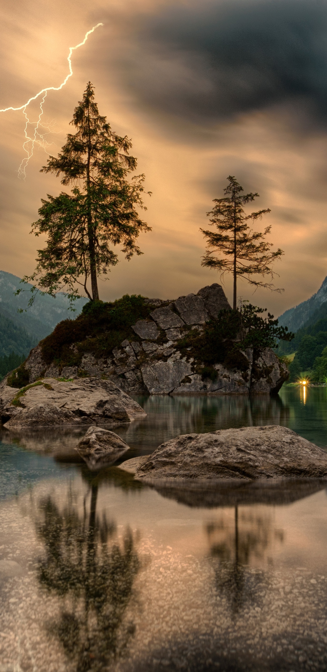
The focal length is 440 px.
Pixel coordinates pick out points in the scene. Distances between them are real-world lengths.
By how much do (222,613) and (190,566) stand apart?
2.23ft

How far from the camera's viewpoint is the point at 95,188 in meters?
36.2

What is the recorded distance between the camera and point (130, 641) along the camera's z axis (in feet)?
8.70

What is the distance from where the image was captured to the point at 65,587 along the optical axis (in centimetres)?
326

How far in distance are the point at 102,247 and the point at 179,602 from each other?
117 feet

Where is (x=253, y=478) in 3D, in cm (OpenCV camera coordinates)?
(138, 219, 671)

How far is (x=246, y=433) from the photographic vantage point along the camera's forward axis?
7.80 meters

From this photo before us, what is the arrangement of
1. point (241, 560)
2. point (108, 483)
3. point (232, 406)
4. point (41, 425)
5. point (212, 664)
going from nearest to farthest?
point (212, 664) → point (241, 560) → point (108, 483) → point (41, 425) → point (232, 406)

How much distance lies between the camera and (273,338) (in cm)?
3447

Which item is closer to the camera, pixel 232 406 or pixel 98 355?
pixel 232 406

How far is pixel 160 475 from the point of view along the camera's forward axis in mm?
6832

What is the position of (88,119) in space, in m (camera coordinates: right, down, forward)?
(-6.43, -18.61, 37.72)

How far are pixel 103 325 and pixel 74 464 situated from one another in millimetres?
29166

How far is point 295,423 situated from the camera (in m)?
14.1

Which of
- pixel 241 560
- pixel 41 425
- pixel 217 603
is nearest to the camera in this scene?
pixel 217 603

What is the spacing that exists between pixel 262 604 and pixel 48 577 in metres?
1.63

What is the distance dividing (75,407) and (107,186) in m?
27.1

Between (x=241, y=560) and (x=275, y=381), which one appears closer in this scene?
(x=241, y=560)

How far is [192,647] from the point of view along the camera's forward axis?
261 centimetres

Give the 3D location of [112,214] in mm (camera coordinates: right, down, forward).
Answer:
(-4300, -10311, 37344)

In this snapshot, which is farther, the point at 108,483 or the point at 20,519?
the point at 108,483

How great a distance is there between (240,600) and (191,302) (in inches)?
1395

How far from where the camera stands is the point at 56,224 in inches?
1416
